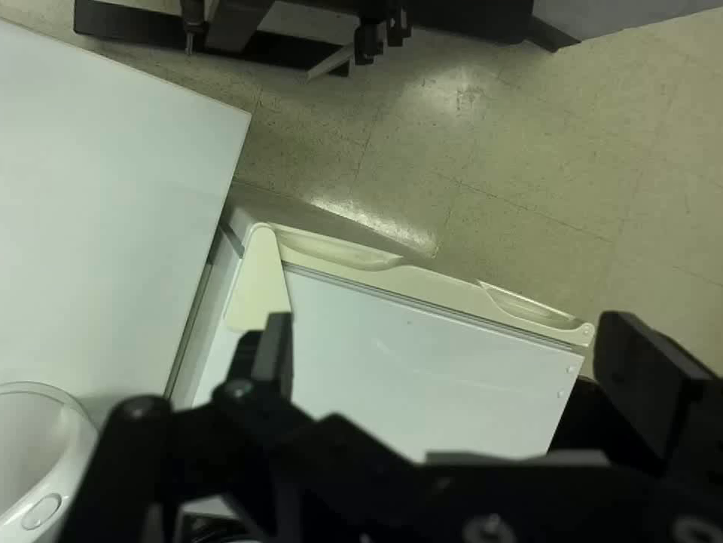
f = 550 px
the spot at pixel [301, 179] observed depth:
155 cm
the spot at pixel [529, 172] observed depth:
178 cm
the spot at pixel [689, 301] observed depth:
211 cm
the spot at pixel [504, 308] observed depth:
72 cm
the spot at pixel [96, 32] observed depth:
123 cm
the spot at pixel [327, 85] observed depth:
152 cm
